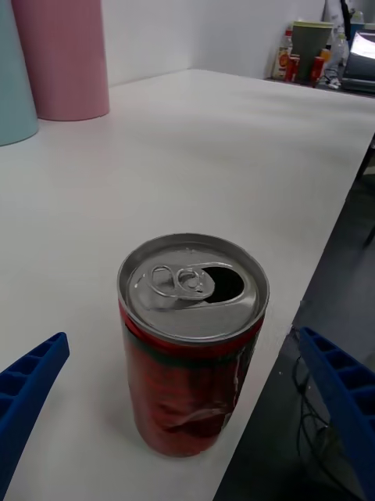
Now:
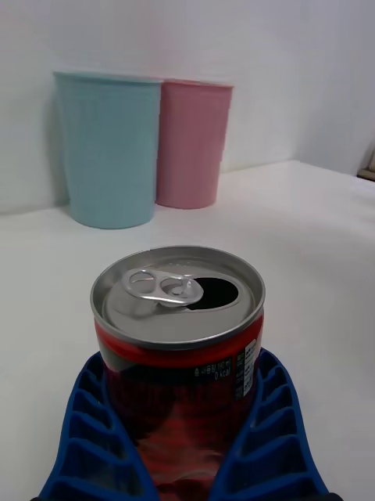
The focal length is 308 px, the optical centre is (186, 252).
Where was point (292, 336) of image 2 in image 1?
[190, 210]
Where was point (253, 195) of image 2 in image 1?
[150, 102]
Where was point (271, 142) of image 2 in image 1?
[164, 48]
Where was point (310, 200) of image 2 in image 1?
[209, 101]
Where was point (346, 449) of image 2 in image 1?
hidden
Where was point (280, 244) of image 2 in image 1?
[178, 140]
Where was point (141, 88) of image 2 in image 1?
out of view
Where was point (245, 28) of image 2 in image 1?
out of view
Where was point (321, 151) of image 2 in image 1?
[220, 59]
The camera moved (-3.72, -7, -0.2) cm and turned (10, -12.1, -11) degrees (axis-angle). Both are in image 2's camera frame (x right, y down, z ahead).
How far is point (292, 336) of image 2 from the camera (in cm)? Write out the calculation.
In image 1: (190, 210)
Lens distortion: small
Without the rotation = (190, 210) rotated by (-10, 12.1, 11) degrees = (259, 271)
Disparity in y = 271 - 336 = -65 px
Pixels from centre = 271 - 252 = 19 px
Depth = (focal length * move down - pixels from centre * move ahead) / disparity = (308 * (-7) - 19 * (-0.2)) / (-65) = (-2156 - (-3.8)) / (-65) = -2152.2 / (-65) = 33.1 cm
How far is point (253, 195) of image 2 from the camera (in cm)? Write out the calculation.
In image 1: (150, 102)
Lens distortion: small
Without the rotation = (150, 102) rotated by (-10, 12.1, 11) degrees = (238, 165)
Disparity in y = 165 - 195 = -30 px
Pixels from centre = 165 - 252 = -87 px
Depth = (focal length * move down - pixels from centre * move ahead) / disparity = (308 * (-7) - (-87) * (-0.2)) / (-30) = (-2156 - 17.4) / (-30) = -2173.4 / (-30) = 72.4 cm
